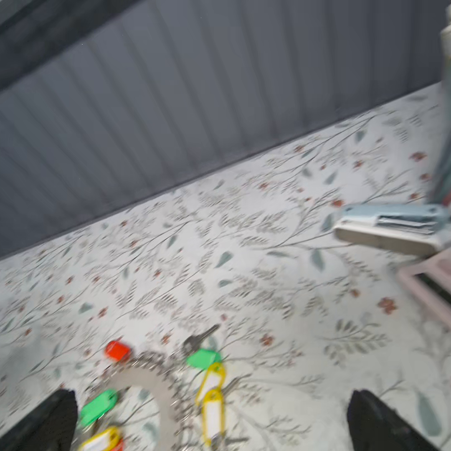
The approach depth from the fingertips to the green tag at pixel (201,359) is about 181 millimetres.
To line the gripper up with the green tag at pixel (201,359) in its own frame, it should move 12 millimetres left and 179 millimetres down.
